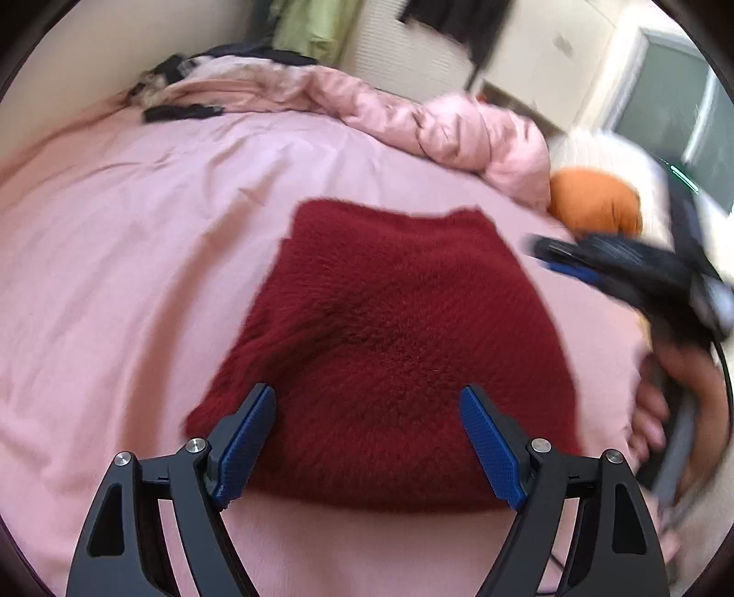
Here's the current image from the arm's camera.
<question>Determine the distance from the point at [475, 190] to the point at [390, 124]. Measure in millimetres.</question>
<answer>Roughly 274 millimetres</answer>
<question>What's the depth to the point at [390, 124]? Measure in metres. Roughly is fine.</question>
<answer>Roughly 0.60 metres</answer>
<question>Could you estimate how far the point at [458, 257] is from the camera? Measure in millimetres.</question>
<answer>Roughly 196 millimetres</answer>
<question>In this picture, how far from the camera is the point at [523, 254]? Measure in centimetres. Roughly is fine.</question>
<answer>Roughly 43 centimetres</answer>
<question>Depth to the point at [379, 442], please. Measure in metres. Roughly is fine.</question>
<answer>Roughly 0.11 metres</answer>
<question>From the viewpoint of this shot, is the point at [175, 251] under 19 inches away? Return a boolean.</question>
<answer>True</answer>
